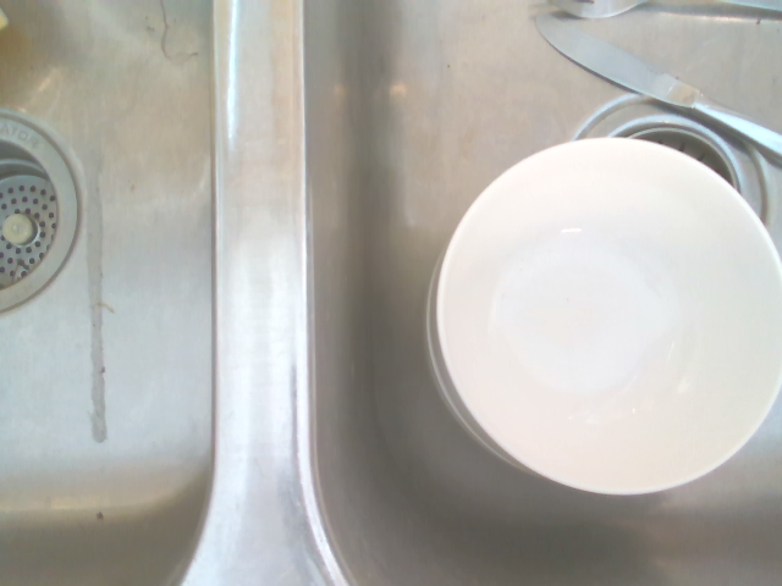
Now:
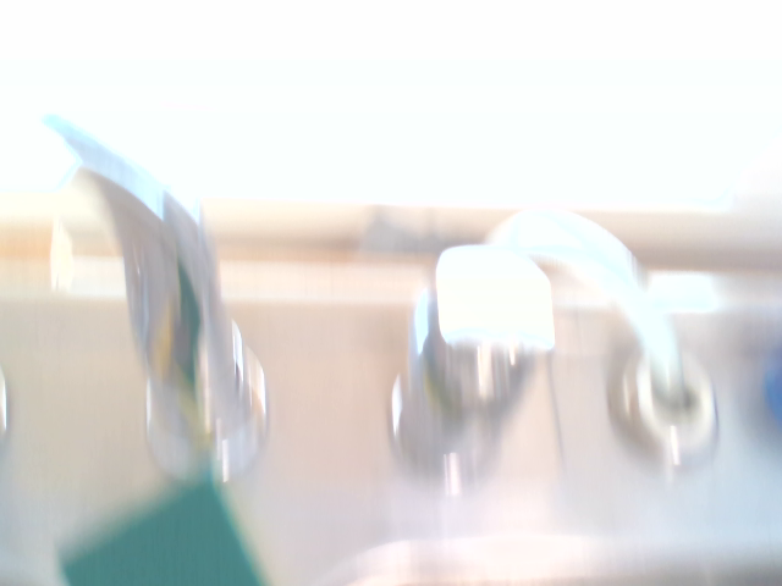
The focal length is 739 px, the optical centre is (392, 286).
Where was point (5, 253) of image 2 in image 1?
out of view
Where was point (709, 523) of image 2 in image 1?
out of view
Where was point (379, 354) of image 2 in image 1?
out of view
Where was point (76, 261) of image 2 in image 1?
out of view
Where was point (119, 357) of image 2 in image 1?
out of view
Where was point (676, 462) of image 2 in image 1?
out of view
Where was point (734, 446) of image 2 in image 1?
out of view
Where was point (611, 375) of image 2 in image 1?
out of view
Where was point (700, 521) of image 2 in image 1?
out of view
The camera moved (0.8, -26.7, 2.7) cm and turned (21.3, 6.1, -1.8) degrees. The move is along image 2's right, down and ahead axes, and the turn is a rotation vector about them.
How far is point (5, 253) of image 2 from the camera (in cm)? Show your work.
Match in image 1: out of view, so can't triangulate
Depth by eye ≈ 52.4 cm
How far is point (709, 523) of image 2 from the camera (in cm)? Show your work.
Match in image 1: out of view, so can't triangulate
Depth by eye ≈ 50.1 cm
